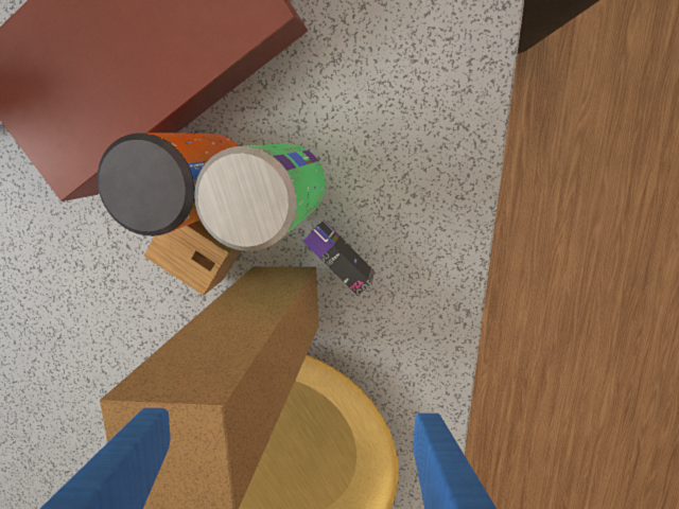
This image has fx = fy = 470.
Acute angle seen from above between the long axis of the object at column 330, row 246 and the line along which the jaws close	43°
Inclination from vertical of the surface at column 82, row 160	90°
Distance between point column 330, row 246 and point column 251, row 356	5.8 inches
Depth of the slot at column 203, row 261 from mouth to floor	0.5 inches
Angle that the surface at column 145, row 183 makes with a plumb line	90°
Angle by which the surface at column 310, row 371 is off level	19°
